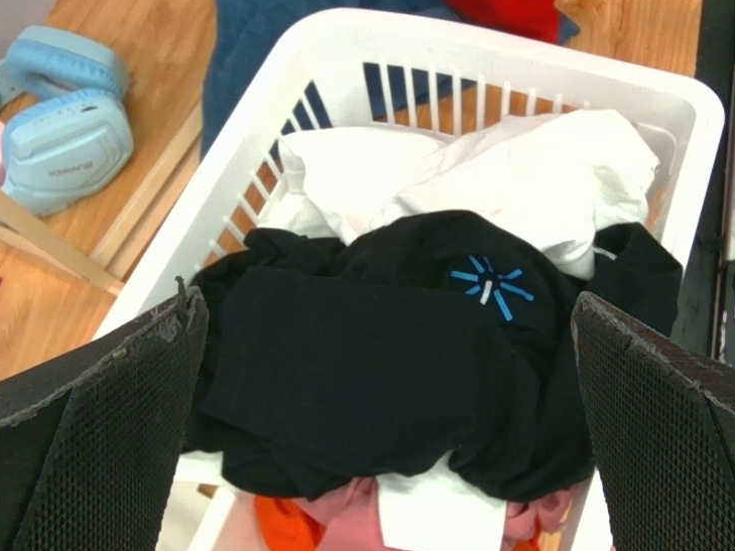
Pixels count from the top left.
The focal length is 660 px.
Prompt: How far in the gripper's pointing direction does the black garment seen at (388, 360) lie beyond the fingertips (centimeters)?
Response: Roughly 8.7 centimeters.

